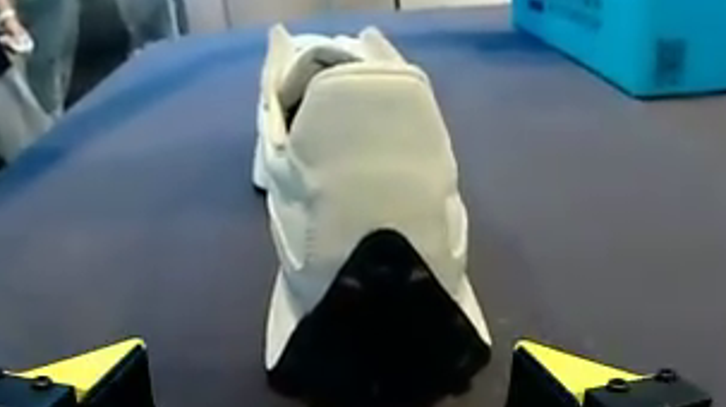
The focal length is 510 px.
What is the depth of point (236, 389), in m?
0.192
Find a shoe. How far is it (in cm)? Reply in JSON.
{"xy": [374, 326], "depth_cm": 15.9}
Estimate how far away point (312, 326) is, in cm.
16.8
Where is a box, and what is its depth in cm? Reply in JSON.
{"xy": [667, 20], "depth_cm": 38.8}
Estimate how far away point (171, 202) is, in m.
0.346
